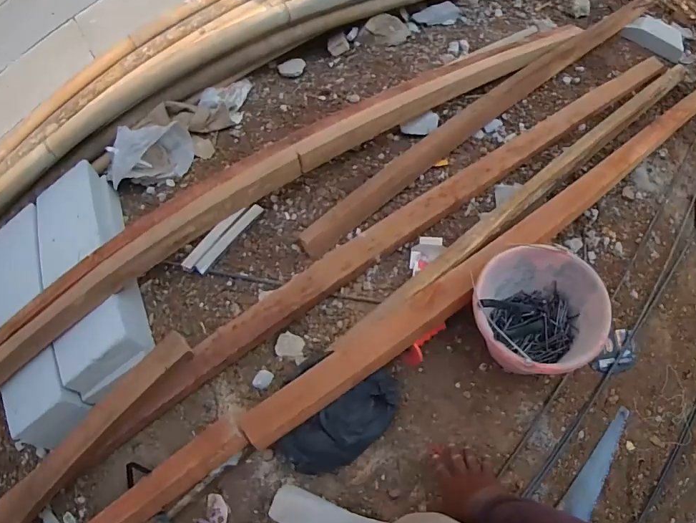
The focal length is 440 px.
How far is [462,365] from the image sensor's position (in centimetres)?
81.1

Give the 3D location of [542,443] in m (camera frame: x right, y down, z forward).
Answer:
(0.348, 0.339, 0.708)

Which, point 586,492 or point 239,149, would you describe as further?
point 239,149

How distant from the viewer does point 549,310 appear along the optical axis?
0.777 m

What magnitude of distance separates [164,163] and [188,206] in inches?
16.94

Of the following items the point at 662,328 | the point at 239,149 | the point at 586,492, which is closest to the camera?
the point at 586,492

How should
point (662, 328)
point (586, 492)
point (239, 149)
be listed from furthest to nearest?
1. point (239, 149)
2. point (662, 328)
3. point (586, 492)

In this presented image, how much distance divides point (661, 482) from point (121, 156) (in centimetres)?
146.0

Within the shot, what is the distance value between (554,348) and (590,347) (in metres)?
0.114

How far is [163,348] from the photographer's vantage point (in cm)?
80.7

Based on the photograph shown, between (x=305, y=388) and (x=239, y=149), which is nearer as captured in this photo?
(x=305, y=388)

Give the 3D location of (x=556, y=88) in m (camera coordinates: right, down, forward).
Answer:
(0.614, -0.537, 1.160)

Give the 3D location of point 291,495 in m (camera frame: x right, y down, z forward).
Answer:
(-0.112, 0.397, 0.683)

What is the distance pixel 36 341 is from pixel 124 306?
23.7 centimetres

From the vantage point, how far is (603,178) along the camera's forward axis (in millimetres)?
938

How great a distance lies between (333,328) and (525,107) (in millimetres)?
825

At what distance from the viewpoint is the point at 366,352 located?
72.0 centimetres

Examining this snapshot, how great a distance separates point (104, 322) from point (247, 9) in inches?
38.76

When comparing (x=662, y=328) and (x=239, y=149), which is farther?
(x=239, y=149)

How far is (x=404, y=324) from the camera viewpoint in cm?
75.9

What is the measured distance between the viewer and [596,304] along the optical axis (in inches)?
27.12

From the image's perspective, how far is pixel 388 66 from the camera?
1.281 metres

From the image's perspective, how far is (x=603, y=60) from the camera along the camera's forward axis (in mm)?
1217
